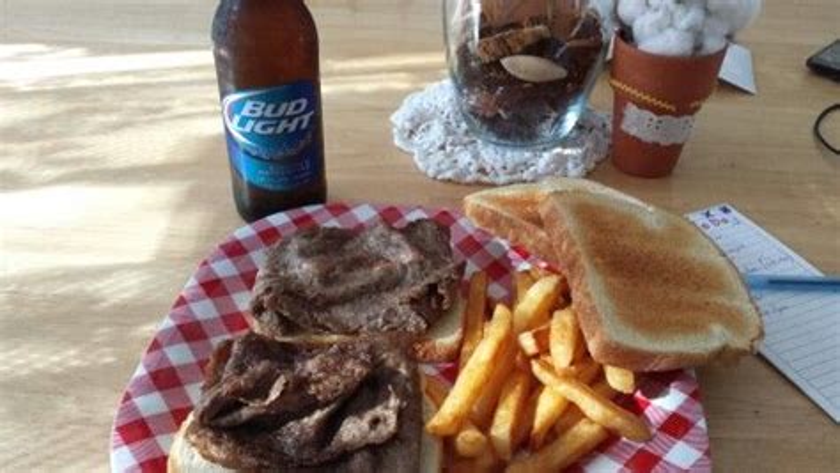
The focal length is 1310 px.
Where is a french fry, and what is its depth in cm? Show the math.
Location: (474, 376)
Edge pixels: (438, 434), (509, 310)
Size in pixels = sqrt((509 - 438)**2 + (434 - 310)**2) = 143 px
Real size ~ 7.5 cm
Distance from the camera = focal length * real size / size in pixels = 1310 * 7.5 / 143 = 68.7 cm
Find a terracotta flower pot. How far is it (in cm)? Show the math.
Location: (656, 105)
Edge pixels: (631, 174), (674, 57)
Size in pixels = sqrt((674 - 631)**2 + (174 - 57)**2) = 125 px
Real size ~ 8.0 cm
Distance from the camera = focal length * real size / size in pixels = 1310 * 8.0 / 125 = 83.8 cm
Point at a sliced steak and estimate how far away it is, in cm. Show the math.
Location: (357, 280)
Edge pixels: (254, 294), (461, 266)
Size in pixels = sqrt((461 - 254)**2 + (294 - 266)**2) = 209 px
Real size ~ 11.9 cm
Distance from the camera = focal length * real size / size in pixels = 1310 * 11.9 / 209 = 74.6 cm
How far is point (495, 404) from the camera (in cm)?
69.9
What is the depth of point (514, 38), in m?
0.821
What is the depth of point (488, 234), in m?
0.813
